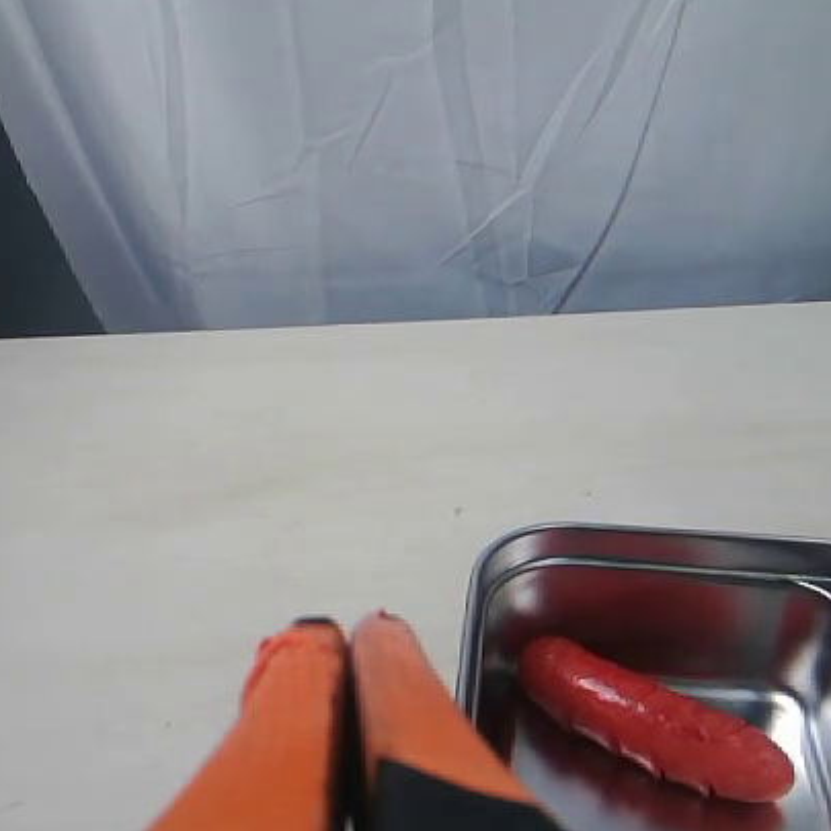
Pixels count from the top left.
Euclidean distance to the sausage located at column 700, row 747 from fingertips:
25.7cm.
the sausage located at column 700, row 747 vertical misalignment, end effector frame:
Down: 14.5cm.
